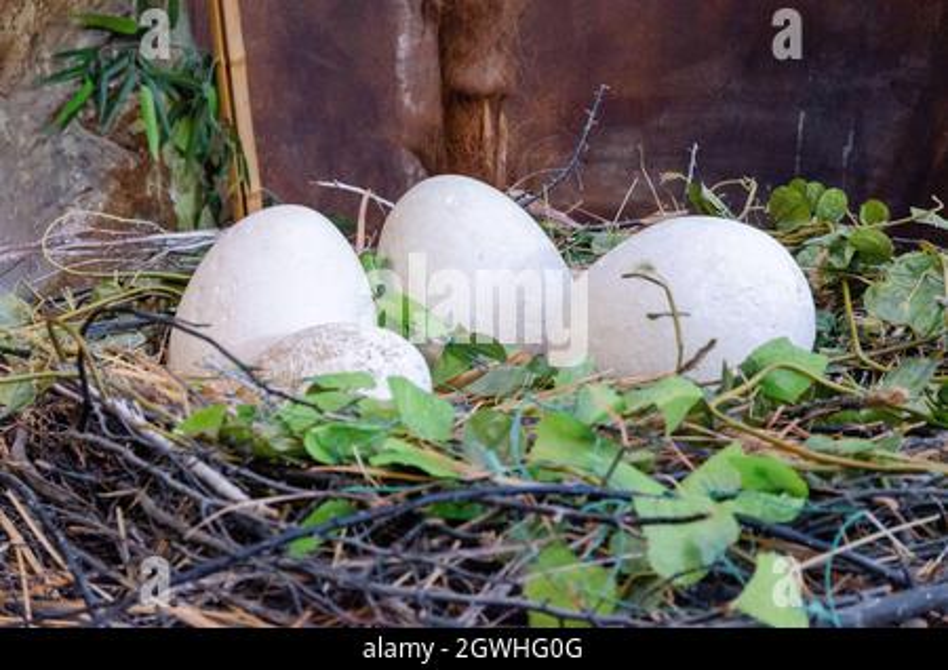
(1) Would a ruler show the large white egg at [704, 296] as wider than 0.18 ft?
[A] No
[B] Yes
Solution: [B]
(2) whats closer to the camera the green leaf at [586, 456] or the large white egg at [704, 296]
[A] the green leaf
[B] the large white egg
Solution: [A]
(3) Before the grasp: does the twig at [576, 152] fit within a 0.065 ft grip aperture?
[A] No
[B] Yes
Solution: [B]
